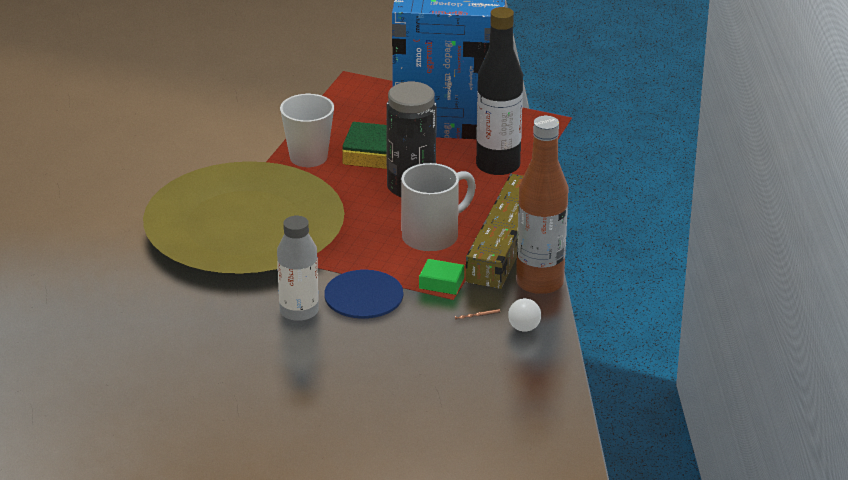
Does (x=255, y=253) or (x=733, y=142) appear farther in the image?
(x=733, y=142)

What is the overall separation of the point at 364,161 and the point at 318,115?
9.1 cm

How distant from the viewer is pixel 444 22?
293.4cm

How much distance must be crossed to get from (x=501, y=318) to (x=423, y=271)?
0.119m

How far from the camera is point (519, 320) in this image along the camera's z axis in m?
2.650

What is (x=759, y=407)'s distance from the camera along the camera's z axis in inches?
131.41

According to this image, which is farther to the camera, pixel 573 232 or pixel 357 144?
pixel 573 232

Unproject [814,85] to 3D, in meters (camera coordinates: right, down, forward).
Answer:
(0.516, -0.204, 2.915)

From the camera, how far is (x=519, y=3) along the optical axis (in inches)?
207.49

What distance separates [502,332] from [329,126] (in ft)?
1.455

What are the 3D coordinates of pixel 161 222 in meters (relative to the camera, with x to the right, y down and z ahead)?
(-0.338, -0.023, 2.842)

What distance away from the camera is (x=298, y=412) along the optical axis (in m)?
2.543

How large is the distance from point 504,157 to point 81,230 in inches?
22.32

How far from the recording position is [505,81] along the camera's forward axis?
2.881 meters

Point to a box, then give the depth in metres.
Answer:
[443, 55], 2.963 metres

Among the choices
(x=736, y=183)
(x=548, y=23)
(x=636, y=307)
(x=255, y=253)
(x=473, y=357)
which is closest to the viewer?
(x=473, y=357)

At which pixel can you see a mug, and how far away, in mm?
(432, 205), 2772 mm

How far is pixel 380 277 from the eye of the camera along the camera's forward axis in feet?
9.044

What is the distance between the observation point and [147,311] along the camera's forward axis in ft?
8.872
